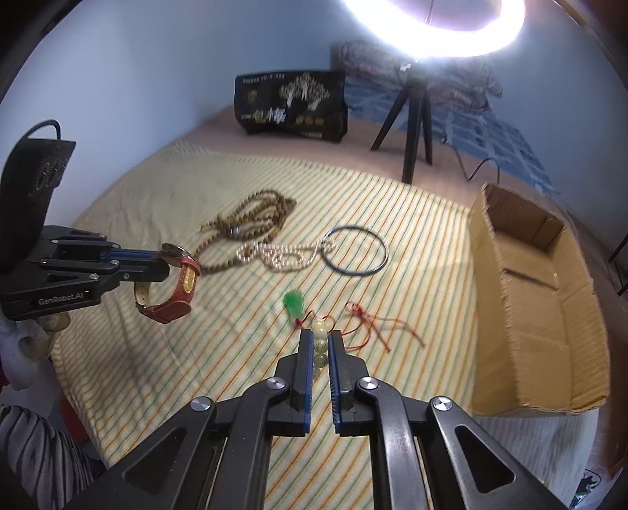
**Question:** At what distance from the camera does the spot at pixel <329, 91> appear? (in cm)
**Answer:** 35.1 cm

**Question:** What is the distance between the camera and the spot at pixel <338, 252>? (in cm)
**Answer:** 24.8 cm

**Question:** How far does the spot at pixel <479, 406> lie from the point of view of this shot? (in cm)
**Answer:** 14.0 cm

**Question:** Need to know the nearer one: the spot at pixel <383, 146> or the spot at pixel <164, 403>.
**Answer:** the spot at pixel <164, 403>

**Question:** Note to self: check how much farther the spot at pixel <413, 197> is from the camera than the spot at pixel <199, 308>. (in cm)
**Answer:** 9.8 cm

